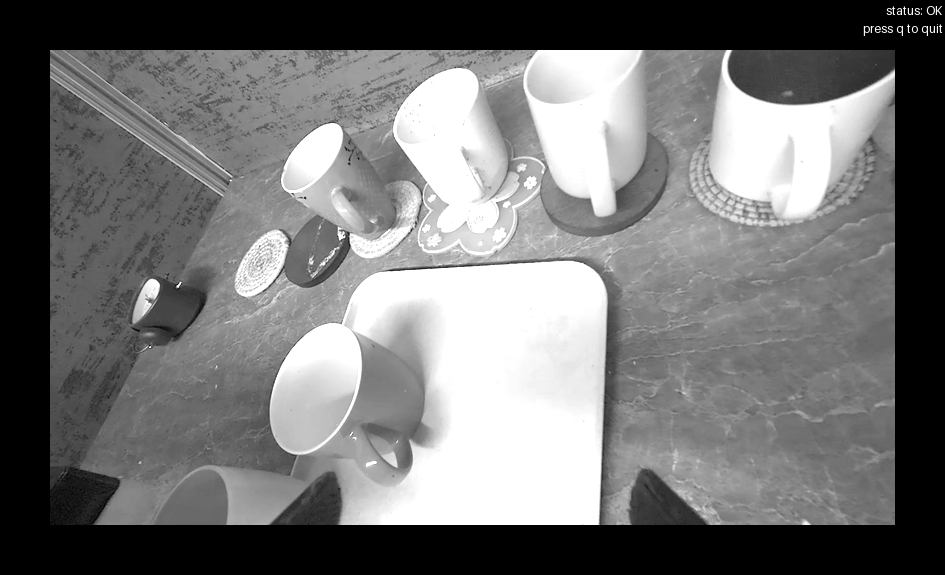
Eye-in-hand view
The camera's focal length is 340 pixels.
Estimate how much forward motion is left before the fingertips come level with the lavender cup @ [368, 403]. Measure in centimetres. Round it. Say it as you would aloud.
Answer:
Twelve centimetres
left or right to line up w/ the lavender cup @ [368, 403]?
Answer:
Left
